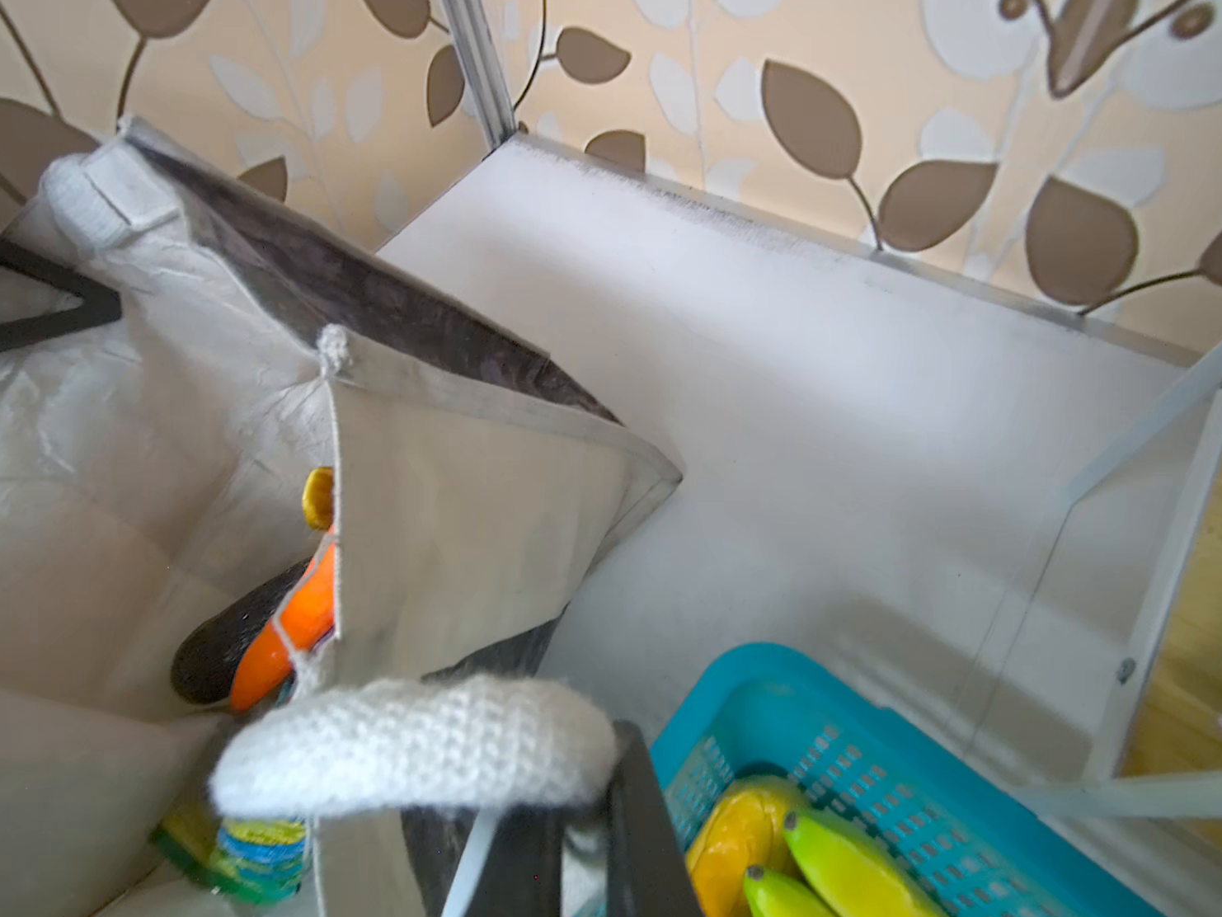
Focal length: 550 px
est. length of the thick white handle = 6cm
the thick white handle depth estimate = 7cm
